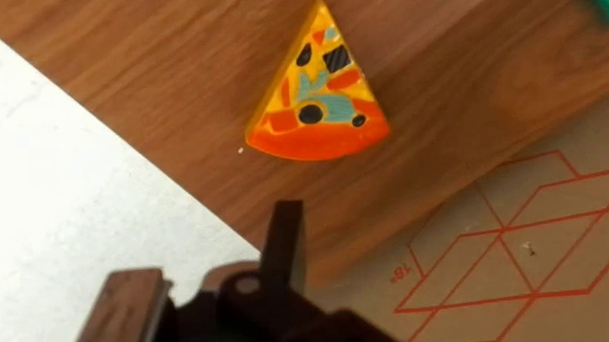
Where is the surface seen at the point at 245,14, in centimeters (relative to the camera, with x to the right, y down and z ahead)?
(-2.3, -6.3, 25.0)

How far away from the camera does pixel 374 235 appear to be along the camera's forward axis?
1.058 feet

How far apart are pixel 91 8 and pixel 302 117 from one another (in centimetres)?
9.1

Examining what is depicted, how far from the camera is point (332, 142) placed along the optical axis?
26.8 centimetres

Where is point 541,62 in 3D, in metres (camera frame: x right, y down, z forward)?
(0.109, -0.050, 0.273)

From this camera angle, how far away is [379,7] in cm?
25.3

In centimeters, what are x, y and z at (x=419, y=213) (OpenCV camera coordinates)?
(6.1, 2.2, 31.8)

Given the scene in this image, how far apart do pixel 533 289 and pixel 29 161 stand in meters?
0.472

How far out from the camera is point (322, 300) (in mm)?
341

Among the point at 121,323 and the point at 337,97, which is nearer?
the point at 121,323

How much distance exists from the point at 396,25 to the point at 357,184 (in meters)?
0.083

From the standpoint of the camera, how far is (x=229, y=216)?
1.008ft

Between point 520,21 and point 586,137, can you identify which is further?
point 586,137

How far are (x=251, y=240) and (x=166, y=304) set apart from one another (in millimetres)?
204

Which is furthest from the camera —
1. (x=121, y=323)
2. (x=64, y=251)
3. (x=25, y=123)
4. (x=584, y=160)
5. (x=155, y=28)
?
(x=64, y=251)

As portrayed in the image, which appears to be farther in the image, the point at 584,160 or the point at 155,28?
the point at 584,160

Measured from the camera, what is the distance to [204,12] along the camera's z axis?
249 millimetres

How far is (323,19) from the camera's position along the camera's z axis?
0.241 m

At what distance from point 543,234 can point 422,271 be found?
0.064 metres

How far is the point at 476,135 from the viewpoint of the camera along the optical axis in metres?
0.293

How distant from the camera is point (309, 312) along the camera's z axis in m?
0.110

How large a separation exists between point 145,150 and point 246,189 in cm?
4.9

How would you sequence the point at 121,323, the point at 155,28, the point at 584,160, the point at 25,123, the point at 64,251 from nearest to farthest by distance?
the point at 121,323 < the point at 155,28 < the point at 584,160 < the point at 25,123 < the point at 64,251
